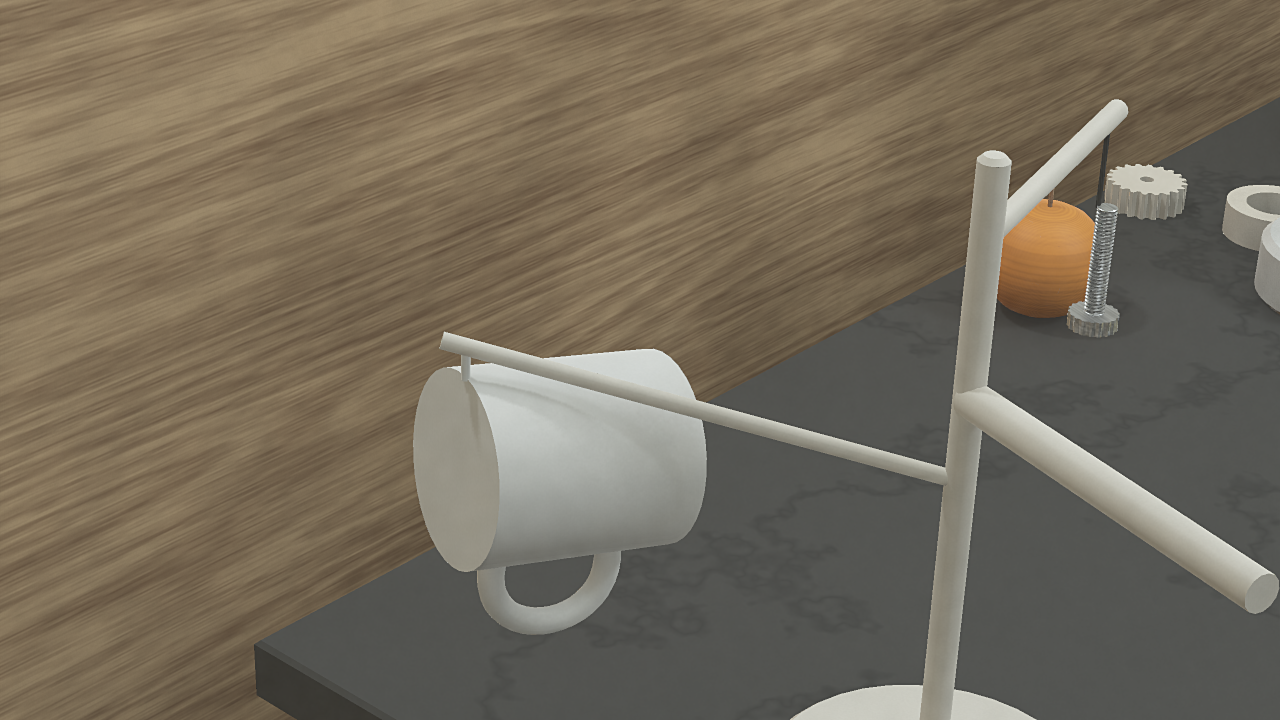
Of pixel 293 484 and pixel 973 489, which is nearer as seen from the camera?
pixel 973 489

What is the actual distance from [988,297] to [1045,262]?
1.473 feet

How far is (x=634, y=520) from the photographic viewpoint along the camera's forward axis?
32.74 inches

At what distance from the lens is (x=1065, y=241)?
1.232m

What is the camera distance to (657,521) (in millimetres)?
837

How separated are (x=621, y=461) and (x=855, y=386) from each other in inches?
15.35

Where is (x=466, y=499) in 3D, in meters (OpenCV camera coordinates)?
(-0.059, 0.048, 0.822)

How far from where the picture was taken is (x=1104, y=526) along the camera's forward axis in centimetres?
108.0

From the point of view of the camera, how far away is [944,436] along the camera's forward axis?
1150 mm

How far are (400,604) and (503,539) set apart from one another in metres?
0.210

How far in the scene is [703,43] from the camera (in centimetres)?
138.3

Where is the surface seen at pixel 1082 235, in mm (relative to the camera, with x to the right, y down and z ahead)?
(228, -64, 1237)

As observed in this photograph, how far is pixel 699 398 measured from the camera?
1500mm

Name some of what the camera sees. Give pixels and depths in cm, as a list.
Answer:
- gear (1146, 191): 138.4 cm
- mug (554, 475): 80.8 cm

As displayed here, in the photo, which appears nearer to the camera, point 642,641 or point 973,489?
point 973,489

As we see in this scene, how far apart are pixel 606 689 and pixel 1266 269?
0.507 m

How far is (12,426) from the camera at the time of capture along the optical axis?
1.083 meters

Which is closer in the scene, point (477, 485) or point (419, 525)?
point (477, 485)
